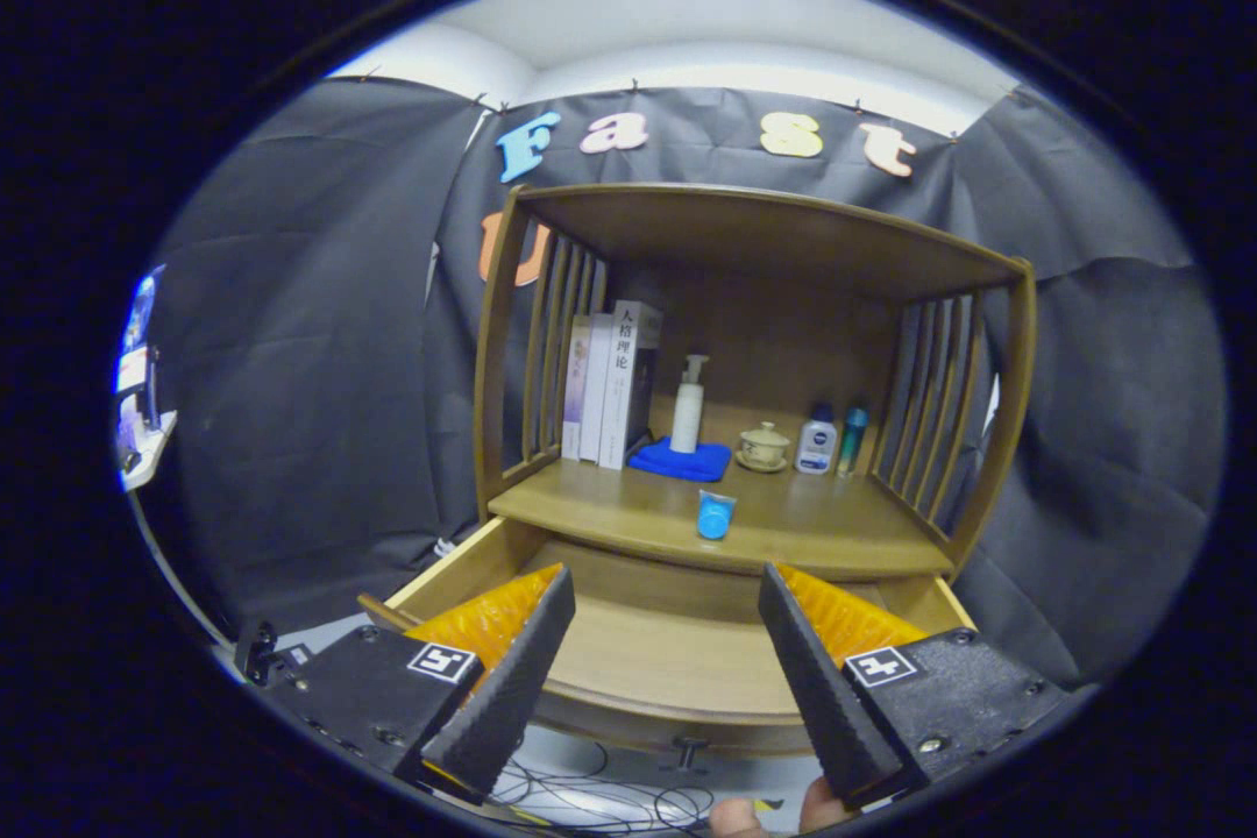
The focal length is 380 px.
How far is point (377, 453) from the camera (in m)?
0.841
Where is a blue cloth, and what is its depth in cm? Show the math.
Location: (695, 467)
Edge pixels: (637, 453), (727, 465)
Size in the image = √((727 - 637)² + (465 - 453)²) = 91 px
Actual size ≈ 13.9 cm
Depth = focal length × actual size / size in the image = 380 × 13.9 / 91 = 58.0 cm
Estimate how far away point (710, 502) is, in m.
0.396
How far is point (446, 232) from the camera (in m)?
0.885
